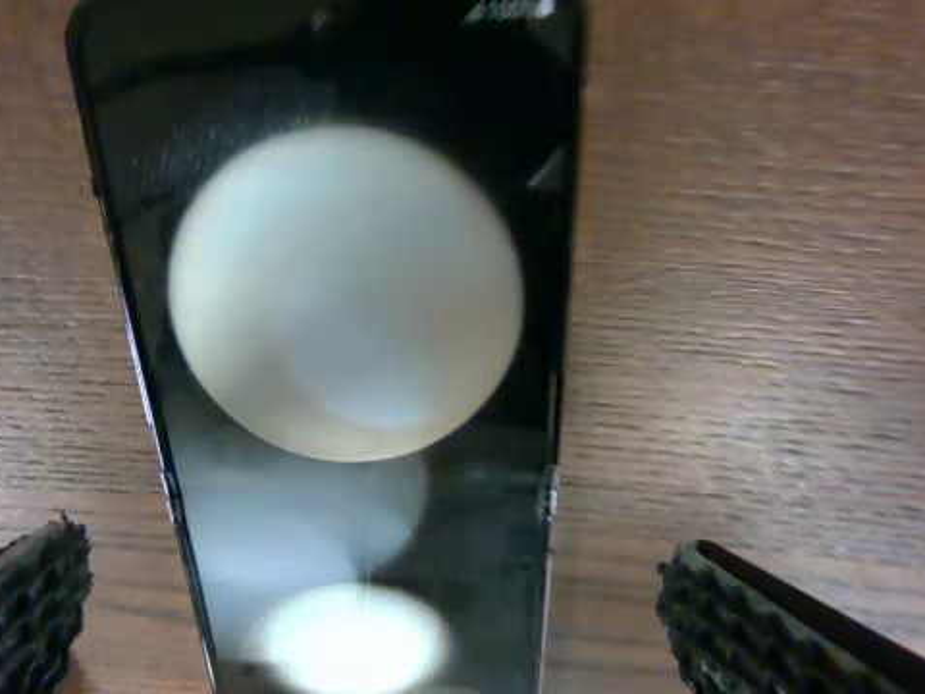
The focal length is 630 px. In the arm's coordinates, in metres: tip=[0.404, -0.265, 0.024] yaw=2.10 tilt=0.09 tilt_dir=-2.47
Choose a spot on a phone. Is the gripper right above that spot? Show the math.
Phone: at (369, 561)
Going straight down, the gripper lands at: (385, 488)
Offset right in the image ≈ -0.003 m
Offset up in the image ≈ -0.018 m
Image right, in the arm's axes = (cos(yaw), sin(yaw)) = (cos(2.10), sin(2.10)) = (-0.505, 0.863)
Image up, in the arm's axes = (-sin(yaw), cos(yaw)) = (-0.863, -0.505)
Move = offset right × image right + offset up × image up = -0.003 × (-0.505, 0.863) + (-0.018) × (-0.863, -0.505) = (0.017, 0.007) m
New position = tip + move = (0.404, -0.265) + (0.017, 0.007) = (0.421, -0.258) m
Length of the move = √(0.017² + 0.007²) = 0.018 m
Lined up (within 0.02 m)? 0.018 < 0.02, so yes
